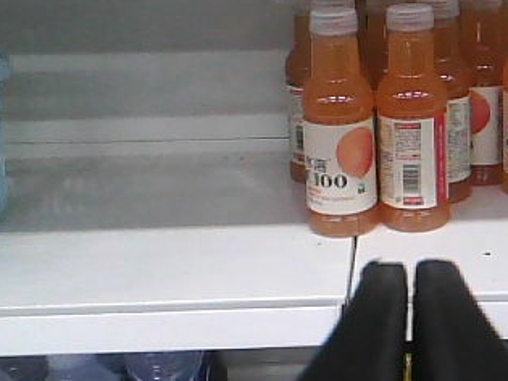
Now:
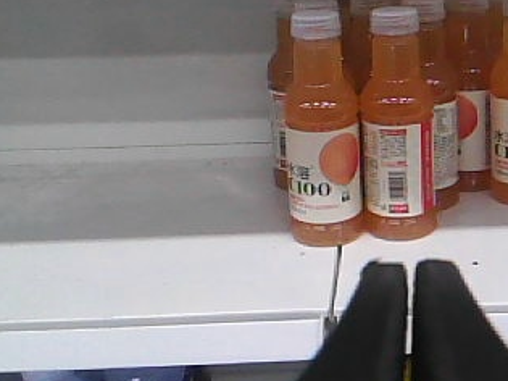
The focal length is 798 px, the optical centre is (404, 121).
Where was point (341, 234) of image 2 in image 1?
[356, 225]
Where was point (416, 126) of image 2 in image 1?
[430, 121]
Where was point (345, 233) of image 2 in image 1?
[361, 224]
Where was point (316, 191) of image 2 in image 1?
[333, 183]
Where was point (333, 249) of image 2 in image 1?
[348, 239]
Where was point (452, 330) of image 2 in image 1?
on the gripper
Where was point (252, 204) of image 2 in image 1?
[269, 196]
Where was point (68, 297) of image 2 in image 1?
[93, 283]
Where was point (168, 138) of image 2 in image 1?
[187, 132]
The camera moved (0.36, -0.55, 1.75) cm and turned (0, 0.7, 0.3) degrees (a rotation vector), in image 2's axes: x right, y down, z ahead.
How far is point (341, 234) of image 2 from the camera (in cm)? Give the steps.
Same point in image 1: (356, 225)
Lens distortion: small
Without the rotation = (356, 225) rotated by (0, -0.7, -0.3) degrees = (347, 225)
Parallax in y = 225 - 234 = -9 px, too small to triangulate
Depth by eye ≈ 67.7 cm
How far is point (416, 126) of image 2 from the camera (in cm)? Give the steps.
Same point in image 1: (430, 121)
Lens distortion: small
Without the rotation = (430, 121) rotated by (0, -0.7, -0.3) degrees = (420, 121)
Parallax in y = 121 - 126 = -5 px, too small to triangulate
Depth by eye ≈ 65.6 cm
